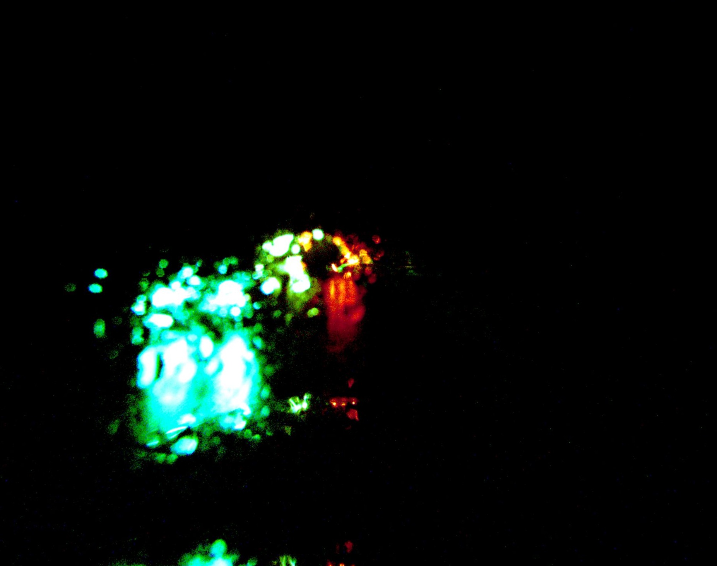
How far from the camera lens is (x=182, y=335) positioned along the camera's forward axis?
7460 millimetres

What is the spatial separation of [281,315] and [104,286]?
18.5 feet

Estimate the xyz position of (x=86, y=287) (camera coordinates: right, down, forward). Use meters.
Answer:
(-7.31, 0.11, 10.17)

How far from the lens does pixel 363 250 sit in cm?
5529

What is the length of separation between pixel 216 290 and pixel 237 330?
2066 mm

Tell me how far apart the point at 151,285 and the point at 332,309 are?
25.0 feet

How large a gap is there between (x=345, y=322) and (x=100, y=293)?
7465mm

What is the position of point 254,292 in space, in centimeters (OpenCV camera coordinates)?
(-273, 24, 986)

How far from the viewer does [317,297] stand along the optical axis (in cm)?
1347

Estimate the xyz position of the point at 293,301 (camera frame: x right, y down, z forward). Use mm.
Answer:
(-2186, 600, 12636)

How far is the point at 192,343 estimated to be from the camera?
9.28m

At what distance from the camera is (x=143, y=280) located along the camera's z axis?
13188 mm

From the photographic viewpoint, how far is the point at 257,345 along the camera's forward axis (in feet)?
21.7

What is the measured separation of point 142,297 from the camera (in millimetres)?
12985

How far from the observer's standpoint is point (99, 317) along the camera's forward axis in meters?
9.39

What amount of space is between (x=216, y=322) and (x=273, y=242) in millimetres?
72421

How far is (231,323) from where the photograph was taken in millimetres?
9196

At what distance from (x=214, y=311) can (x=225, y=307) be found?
0.28m
